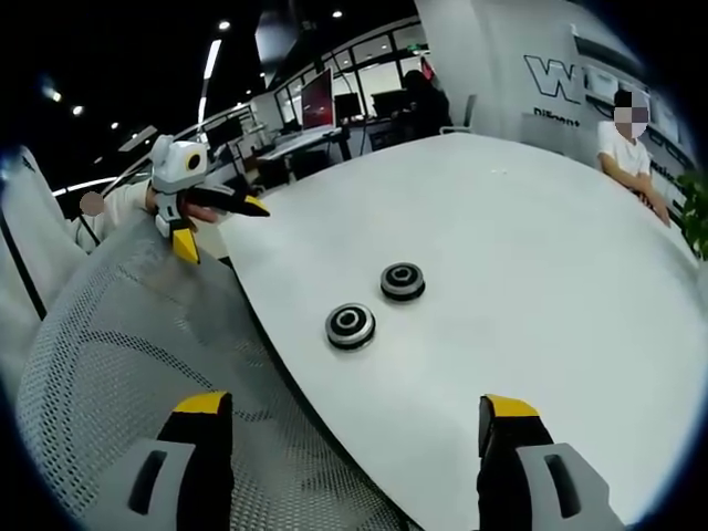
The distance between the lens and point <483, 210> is 13 in.
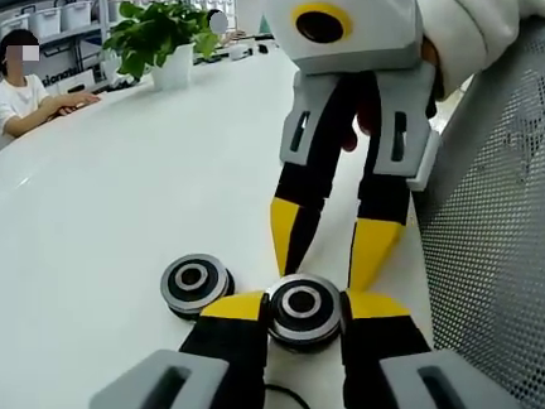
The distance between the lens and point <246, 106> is 18 in.
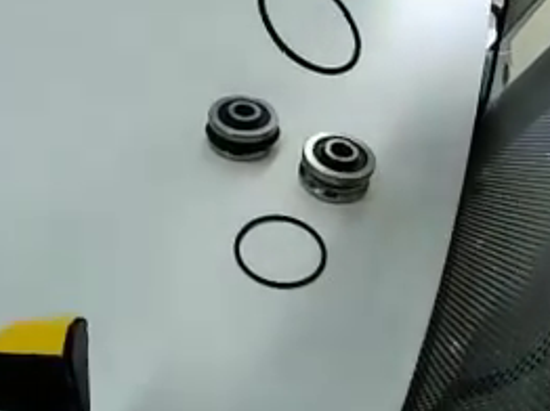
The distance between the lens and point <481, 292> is 9 in.
